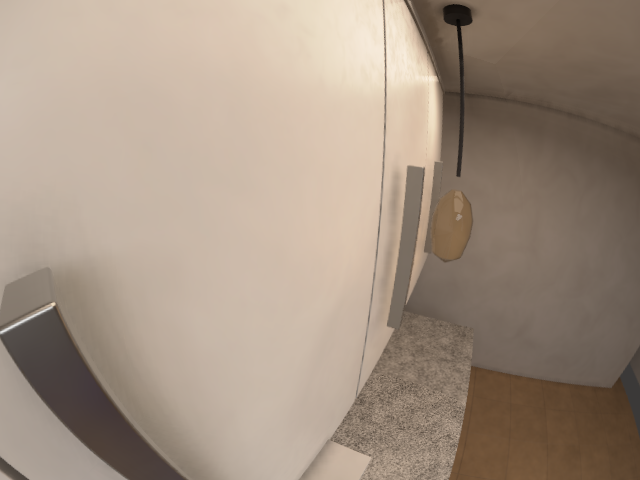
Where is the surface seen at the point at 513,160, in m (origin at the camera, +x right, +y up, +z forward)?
(1.607, 0.660, 1.672)

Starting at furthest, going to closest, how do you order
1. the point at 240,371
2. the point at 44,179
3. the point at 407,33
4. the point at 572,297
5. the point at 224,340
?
the point at 572,297, the point at 407,33, the point at 240,371, the point at 224,340, the point at 44,179

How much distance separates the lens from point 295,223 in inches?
9.28

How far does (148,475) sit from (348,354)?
0.450 meters

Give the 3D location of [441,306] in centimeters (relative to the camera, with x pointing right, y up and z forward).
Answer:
(123.7, -67.7, 239.3)

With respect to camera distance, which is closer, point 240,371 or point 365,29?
point 240,371

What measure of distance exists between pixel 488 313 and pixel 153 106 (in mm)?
2808

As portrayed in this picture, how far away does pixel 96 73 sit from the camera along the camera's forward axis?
0.068m

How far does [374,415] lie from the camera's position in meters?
1.124

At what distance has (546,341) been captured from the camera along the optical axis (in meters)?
1.831

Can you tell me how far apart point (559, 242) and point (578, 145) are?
86.9cm

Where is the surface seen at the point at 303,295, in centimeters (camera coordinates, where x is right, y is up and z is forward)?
(-1.8, -5.9, 27.4)

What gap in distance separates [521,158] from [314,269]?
2261mm

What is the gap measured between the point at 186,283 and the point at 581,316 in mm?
3131

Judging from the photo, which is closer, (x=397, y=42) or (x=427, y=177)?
(x=397, y=42)

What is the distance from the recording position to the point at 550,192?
5.109 ft

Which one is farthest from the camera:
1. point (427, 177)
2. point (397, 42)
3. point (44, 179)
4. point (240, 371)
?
point (427, 177)

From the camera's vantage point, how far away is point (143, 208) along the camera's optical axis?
0.111 meters

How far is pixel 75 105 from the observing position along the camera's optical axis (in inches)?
2.58

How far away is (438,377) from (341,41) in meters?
1.685

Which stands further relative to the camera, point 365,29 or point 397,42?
point 397,42

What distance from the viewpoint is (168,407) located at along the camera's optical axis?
134 millimetres

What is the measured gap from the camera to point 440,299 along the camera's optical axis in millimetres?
2380
